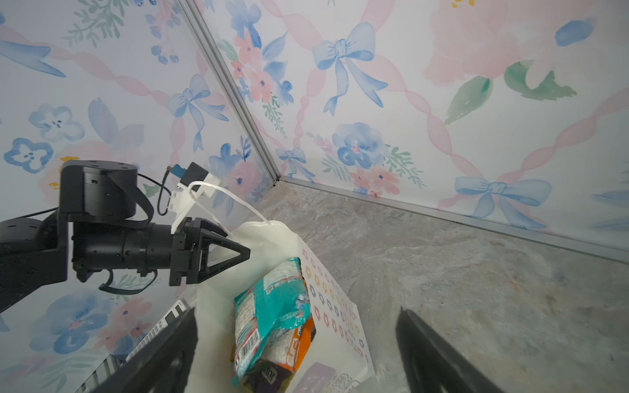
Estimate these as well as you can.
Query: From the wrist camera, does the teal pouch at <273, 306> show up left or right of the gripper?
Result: left
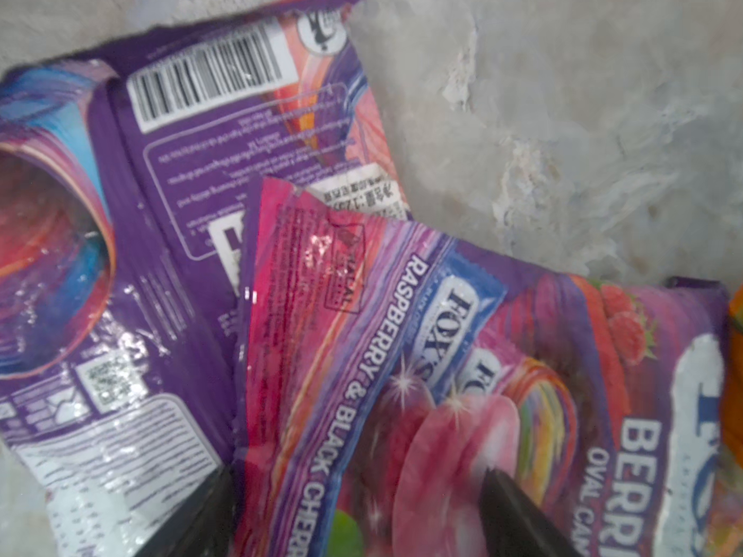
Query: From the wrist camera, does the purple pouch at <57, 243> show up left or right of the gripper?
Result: left
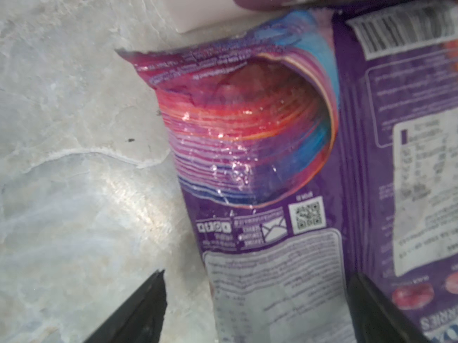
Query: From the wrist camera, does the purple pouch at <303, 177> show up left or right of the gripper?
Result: right
